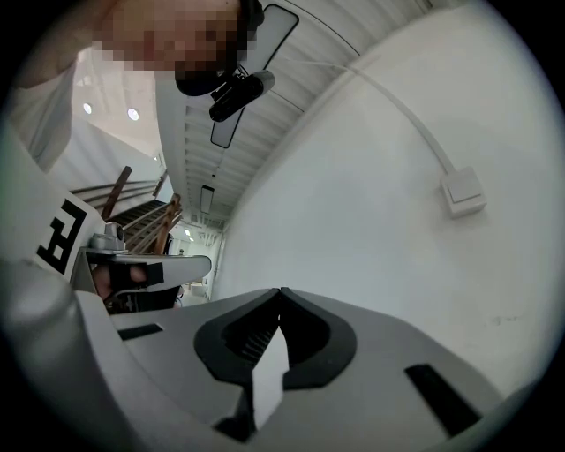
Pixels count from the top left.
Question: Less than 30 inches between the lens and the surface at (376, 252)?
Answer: yes

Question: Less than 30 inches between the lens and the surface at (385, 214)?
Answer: yes

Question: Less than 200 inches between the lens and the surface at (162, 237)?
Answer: yes

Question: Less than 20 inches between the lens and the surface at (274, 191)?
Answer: no

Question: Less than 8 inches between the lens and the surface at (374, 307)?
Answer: no

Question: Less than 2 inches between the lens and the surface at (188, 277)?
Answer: no

